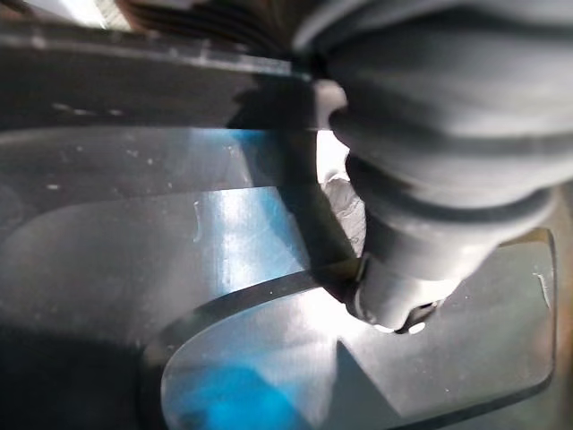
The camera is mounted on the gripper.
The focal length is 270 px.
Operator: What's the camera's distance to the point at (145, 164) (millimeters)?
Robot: Around 90 millimeters
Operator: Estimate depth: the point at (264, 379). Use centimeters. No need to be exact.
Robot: Around 11 centimeters
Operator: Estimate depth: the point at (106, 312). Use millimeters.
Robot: Around 92 millimeters
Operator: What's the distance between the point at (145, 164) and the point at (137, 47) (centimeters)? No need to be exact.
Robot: Around 4 centimeters
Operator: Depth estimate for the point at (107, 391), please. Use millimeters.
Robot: Around 104 millimeters
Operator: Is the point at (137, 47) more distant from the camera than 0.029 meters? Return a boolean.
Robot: True
